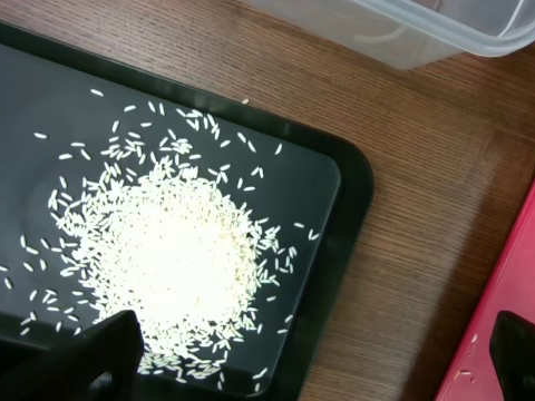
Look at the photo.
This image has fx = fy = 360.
How far apart sideways are the gripper tips and the shallow black tray located at (352, 201), and in what direction? Roughly is fine.
=> 0.02 metres to the right.
How far away along the pointing direction is the shallow black tray located at (352, 201) from the gripper fingertips? Roughly is fine.
=> 0.12 metres.
